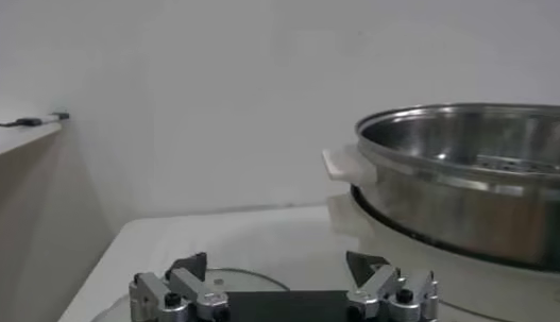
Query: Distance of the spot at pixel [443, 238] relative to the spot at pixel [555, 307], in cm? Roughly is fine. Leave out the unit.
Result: 9
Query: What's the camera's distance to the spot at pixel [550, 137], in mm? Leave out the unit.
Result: 457
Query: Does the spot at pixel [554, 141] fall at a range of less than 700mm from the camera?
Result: yes
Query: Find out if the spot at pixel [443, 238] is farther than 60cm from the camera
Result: no
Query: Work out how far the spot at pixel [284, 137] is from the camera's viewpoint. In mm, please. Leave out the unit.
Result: 681
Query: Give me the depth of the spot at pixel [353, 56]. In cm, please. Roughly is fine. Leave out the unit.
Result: 64
